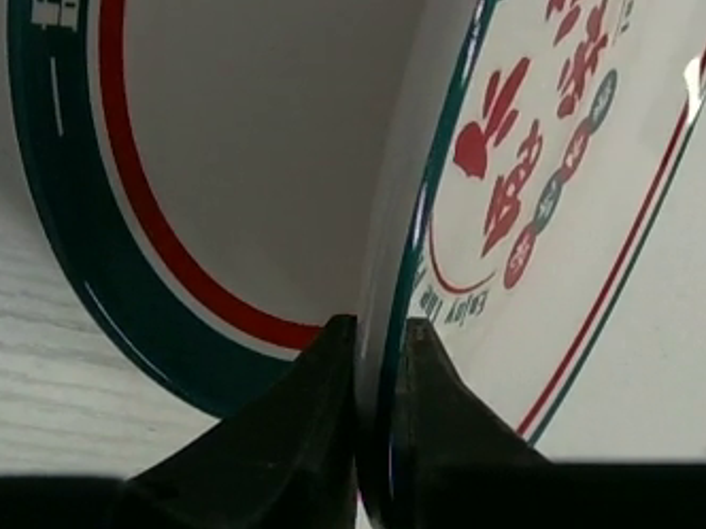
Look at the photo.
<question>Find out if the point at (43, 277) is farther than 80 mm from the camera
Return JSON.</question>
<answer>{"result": true}</answer>
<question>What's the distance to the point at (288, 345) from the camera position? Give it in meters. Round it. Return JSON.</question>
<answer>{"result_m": 0.20}</answer>
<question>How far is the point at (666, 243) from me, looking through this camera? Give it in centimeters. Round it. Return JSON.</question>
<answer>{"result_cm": 33}</answer>
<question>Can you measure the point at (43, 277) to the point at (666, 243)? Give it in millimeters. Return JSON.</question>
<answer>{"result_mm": 242}</answer>
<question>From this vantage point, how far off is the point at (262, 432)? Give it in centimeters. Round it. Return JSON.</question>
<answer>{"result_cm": 9}</answer>
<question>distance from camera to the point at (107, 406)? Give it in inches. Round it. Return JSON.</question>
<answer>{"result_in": 8}</answer>
